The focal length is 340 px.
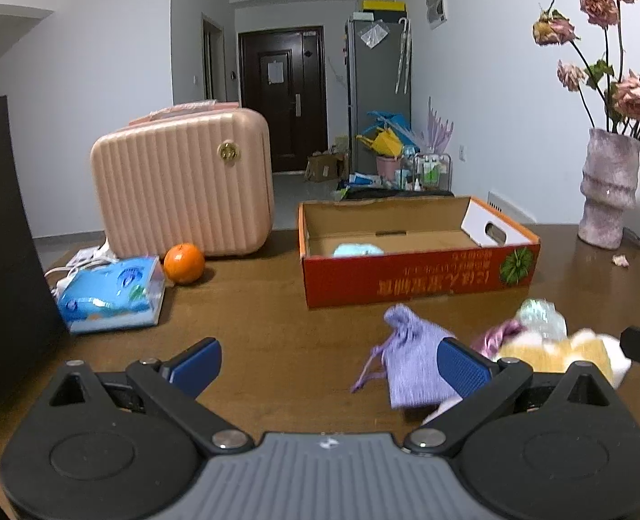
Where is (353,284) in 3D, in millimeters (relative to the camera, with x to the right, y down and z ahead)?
(38, 28, 391)

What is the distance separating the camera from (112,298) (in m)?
0.35

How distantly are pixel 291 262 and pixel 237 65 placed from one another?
452.8 cm

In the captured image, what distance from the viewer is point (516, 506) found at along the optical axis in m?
0.04

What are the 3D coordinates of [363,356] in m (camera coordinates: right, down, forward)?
(0.043, 0.096, 0.327)

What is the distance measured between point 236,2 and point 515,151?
413.5 centimetres

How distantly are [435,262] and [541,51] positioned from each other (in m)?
1.09

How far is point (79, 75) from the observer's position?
2.07m

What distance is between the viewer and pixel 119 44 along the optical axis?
1995 mm

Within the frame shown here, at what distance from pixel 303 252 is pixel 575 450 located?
354 millimetres

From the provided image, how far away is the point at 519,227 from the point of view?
439 mm

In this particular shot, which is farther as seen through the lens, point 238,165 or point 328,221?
point 328,221

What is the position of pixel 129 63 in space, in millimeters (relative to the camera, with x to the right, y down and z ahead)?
(-1561, -1580, 2086)

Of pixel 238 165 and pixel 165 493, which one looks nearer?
pixel 165 493

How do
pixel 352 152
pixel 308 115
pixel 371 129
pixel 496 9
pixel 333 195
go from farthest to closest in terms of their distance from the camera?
pixel 308 115
pixel 333 195
pixel 352 152
pixel 371 129
pixel 496 9

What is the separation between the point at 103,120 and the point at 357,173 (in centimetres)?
236.0

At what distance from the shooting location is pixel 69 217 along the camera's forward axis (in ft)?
8.63

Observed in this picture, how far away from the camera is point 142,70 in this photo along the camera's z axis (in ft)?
6.97

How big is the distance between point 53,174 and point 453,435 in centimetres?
362.2

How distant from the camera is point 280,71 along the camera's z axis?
13.396 feet

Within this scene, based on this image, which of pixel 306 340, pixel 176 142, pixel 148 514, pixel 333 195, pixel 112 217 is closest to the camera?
pixel 148 514

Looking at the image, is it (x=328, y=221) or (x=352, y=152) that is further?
(x=352, y=152)

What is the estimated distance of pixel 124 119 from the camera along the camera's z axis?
90.16 inches
